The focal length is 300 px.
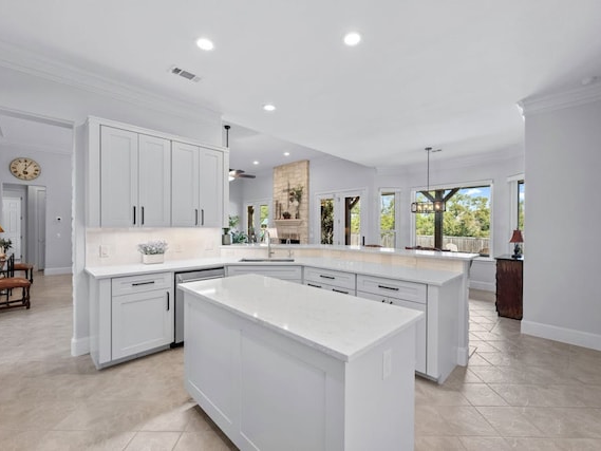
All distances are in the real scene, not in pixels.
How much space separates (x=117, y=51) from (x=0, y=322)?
383 cm

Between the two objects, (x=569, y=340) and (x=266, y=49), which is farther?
(x=569, y=340)

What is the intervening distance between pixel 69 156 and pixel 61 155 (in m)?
0.18

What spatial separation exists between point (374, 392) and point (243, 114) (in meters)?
3.74

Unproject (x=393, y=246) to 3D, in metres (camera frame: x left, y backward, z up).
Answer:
(-2.30, -7.56, -0.53)

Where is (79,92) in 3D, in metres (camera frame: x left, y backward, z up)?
(2.22, -3.04, 1.34)

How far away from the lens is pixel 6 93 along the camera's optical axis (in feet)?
8.76

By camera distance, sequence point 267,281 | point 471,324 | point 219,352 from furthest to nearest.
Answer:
point 471,324 → point 267,281 → point 219,352

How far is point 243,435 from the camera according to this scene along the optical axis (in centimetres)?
161

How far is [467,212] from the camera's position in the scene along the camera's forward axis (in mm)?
6752

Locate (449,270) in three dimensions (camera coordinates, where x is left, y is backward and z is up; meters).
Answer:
(-1.44, -2.95, -0.44)

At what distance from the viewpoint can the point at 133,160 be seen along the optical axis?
3116 millimetres

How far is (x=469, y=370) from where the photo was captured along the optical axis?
2.77 meters

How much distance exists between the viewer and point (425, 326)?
251 cm

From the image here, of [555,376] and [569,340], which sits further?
[569,340]

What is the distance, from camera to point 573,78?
307cm

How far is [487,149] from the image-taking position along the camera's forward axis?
19.4 feet

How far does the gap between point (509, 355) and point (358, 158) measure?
4.65m

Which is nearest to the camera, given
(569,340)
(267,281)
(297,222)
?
(267,281)

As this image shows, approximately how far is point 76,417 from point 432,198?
7.22 m

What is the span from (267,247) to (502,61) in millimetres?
3194

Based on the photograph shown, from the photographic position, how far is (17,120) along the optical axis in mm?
5587

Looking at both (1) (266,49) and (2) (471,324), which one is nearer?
(1) (266,49)
